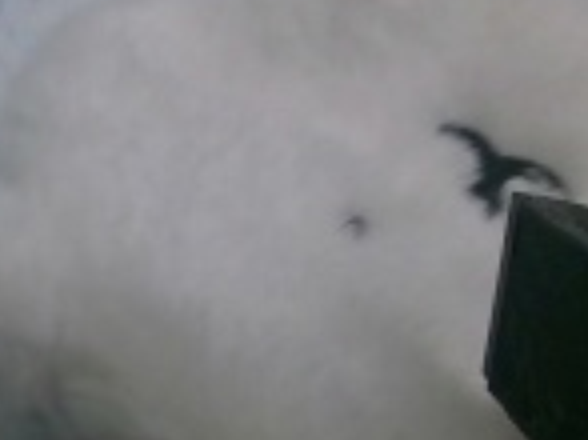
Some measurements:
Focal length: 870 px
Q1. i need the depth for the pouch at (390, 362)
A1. about 128 mm

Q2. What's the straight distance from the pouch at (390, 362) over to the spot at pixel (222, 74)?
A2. about 72 mm

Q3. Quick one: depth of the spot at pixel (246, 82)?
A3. about 173 mm

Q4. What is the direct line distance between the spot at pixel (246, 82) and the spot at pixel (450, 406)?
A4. about 79 mm

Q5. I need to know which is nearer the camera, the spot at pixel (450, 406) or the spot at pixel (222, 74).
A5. the spot at pixel (450, 406)

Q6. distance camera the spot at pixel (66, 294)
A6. about 133 mm

